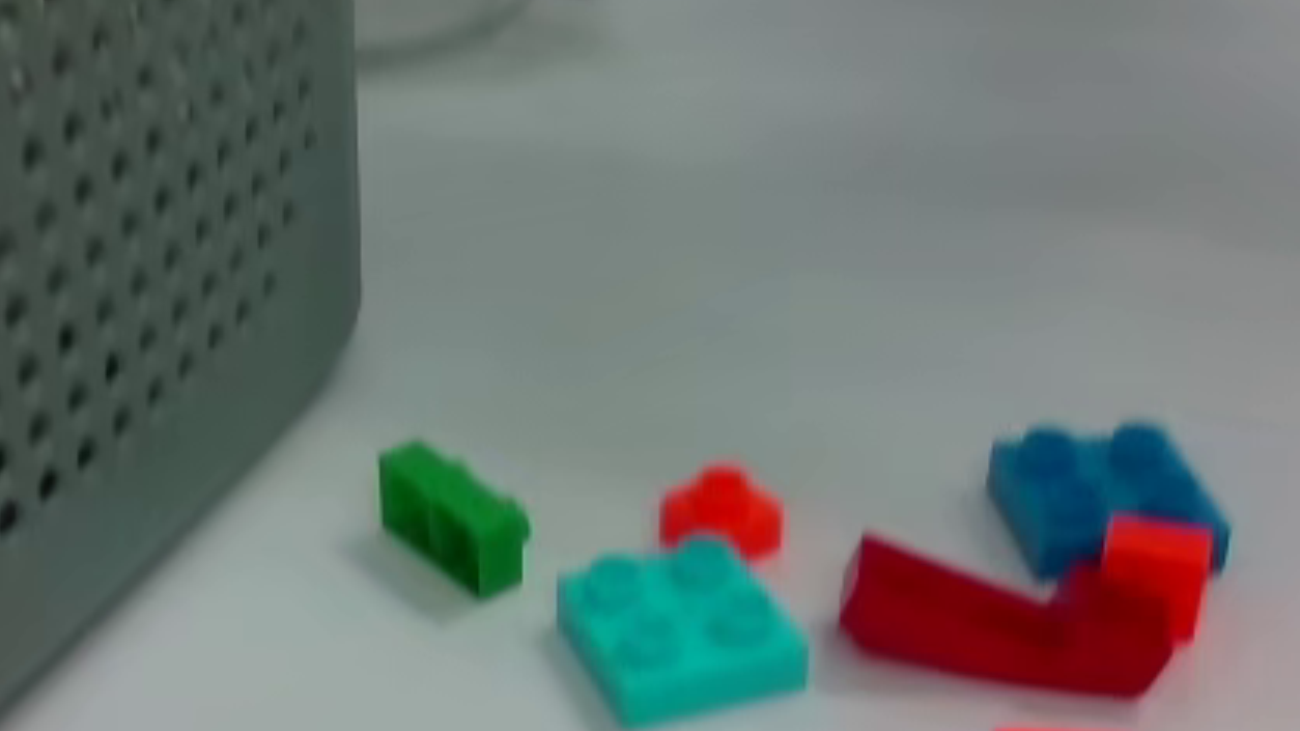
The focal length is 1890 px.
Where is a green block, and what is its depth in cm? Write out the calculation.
Position in the image: (436, 508)
Edges: (380, 465), (520, 567)
Apparent size = sqrt((520 - 380)^2 + (567 - 465)^2) = 173 px
Actual size: about 3.3 cm
Depth = focal length * actual size / apparent size = 1890 * 3.3 / 173 = 36.1 cm
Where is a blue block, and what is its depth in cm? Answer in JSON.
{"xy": [1058, 489], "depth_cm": 32.9}
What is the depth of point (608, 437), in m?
0.38
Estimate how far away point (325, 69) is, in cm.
35.7
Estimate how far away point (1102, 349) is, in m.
0.39
